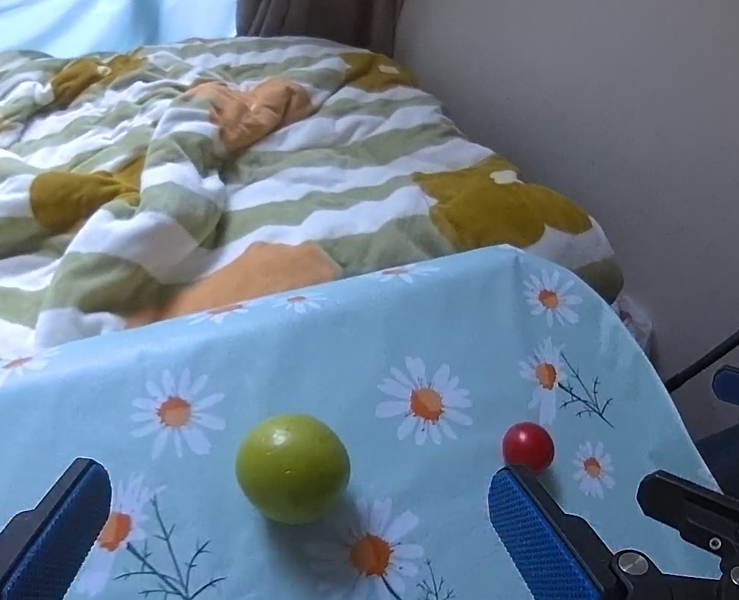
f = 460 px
1. What depth does the camera see point [424, 250] at?
Approximately 21.6 inches
2. Point [408, 534] vs point [533, 527]: is the first one farther from the camera?
Yes
3. Point [168, 293] or point [273, 192], which one's closer?
Point [168, 293]
4. how far is it point [273, 192] to point [168, 293]
Approximately 9.7 inches
5. Camera-to-point [360, 530] range?
Approximately 8.4 inches
6. How far apart are point [424, 250] and point [408, 534] in real space, point to point?
Approximately 15.0 inches
7. please estimate depth for point [20, 475]
Approximately 7.1 inches
8. I want to know how far point [20, 475] is from point [360, 530].
Approximately 7.5 inches
